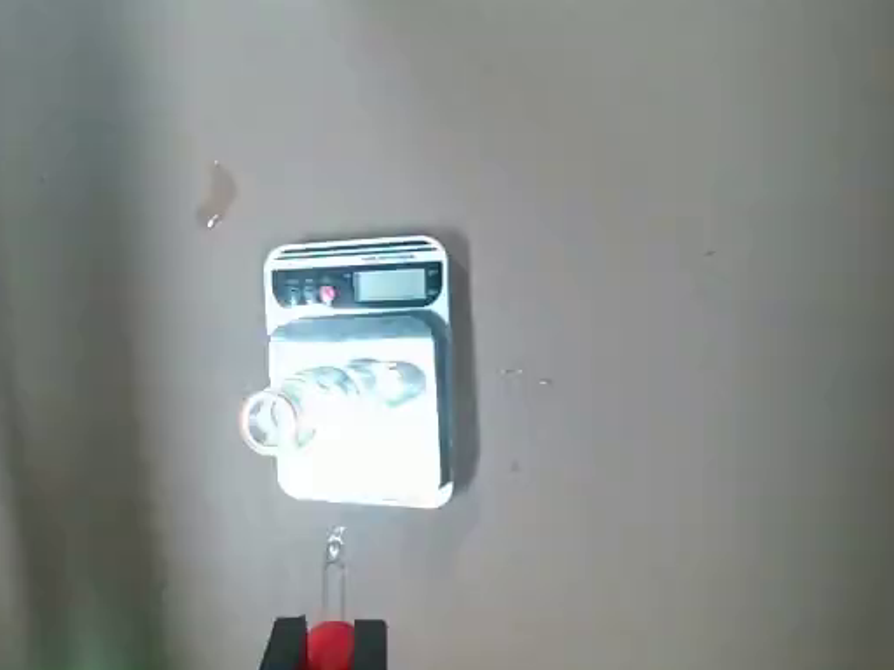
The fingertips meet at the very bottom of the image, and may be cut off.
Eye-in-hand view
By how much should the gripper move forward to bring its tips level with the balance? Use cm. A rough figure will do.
37 centimeters.
